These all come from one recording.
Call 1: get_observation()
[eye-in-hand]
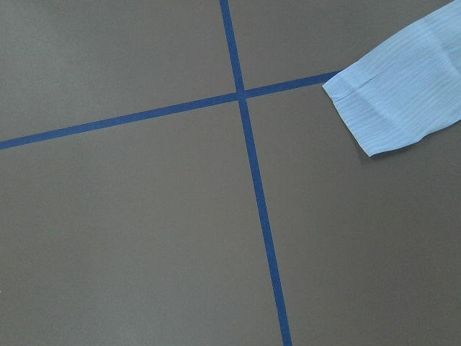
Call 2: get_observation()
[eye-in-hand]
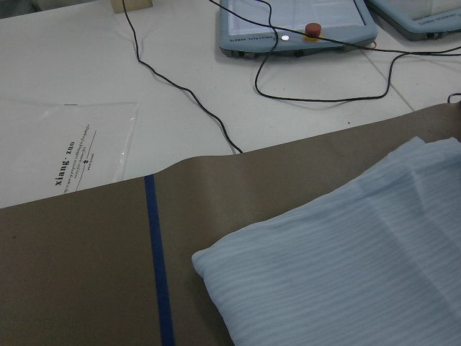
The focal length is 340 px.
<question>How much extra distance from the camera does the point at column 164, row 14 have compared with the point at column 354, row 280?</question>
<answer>49.7 cm</answer>
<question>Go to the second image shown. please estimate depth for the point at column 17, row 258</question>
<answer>30.5 cm</answer>
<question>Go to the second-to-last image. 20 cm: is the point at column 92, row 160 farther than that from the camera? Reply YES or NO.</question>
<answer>YES</answer>
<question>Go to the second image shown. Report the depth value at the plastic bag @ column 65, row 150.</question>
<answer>52.3 cm</answer>
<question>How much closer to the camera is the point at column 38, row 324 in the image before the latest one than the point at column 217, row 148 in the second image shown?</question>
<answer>10.7 cm</answer>
